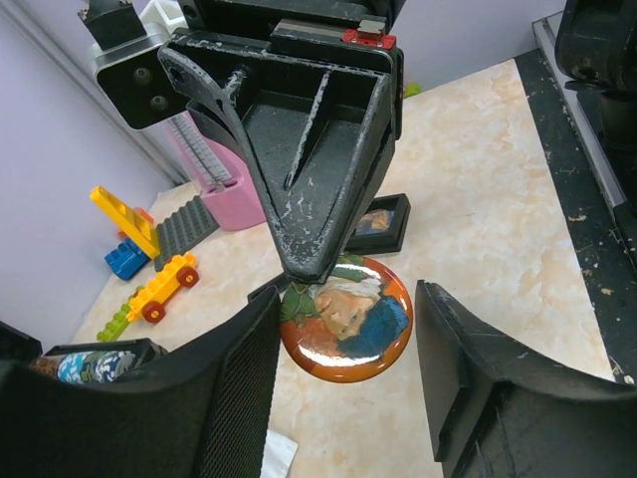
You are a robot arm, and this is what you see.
In camera coordinates, the tiny round orange-rimmed pale brooch has a depth of 135 mm.
For the tiny round orange-rimmed pale brooch, the width is 42 mm.
